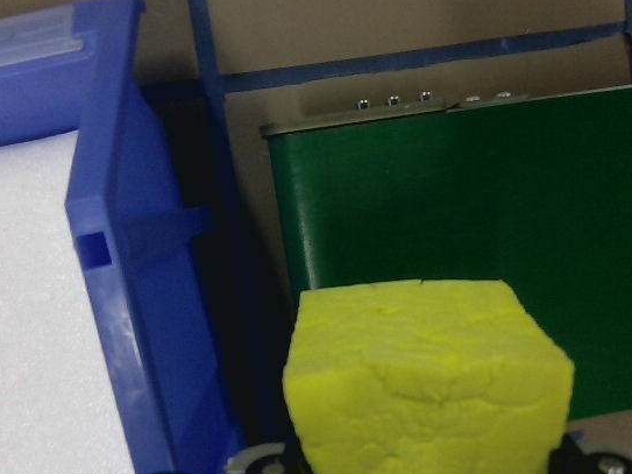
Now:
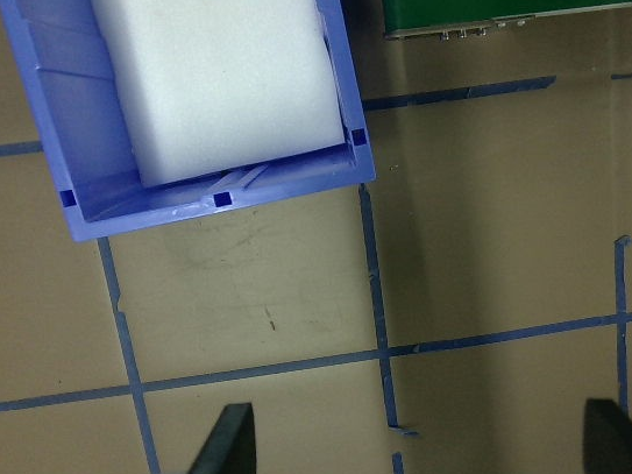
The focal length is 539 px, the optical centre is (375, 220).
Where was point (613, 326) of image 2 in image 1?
out of view
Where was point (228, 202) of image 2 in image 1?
out of view
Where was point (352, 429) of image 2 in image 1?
out of view
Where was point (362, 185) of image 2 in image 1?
out of view
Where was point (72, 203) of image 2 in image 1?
out of view
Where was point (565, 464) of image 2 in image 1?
out of view
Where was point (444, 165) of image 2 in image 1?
out of view
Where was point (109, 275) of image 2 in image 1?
out of view
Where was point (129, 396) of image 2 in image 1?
out of view
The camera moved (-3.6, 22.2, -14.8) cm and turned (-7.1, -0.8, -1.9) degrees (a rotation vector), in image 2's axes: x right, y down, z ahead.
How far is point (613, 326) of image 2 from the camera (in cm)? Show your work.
Same point in image 1: out of view, so can't triangulate
Depth ≈ 53.8 cm
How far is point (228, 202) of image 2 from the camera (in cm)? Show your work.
Same point in image 1: out of view, so can't triangulate
Depth ≈ 34.4 cm
